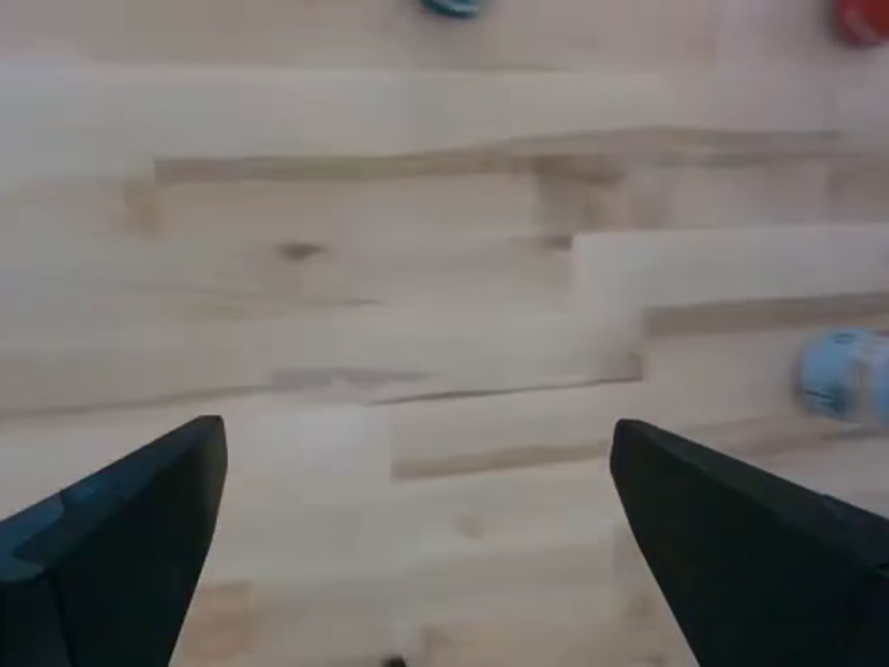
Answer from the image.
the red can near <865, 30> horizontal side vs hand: right
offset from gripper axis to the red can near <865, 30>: 0.283 m to the right; 0.107 m up
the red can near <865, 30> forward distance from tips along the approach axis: 0.296 m
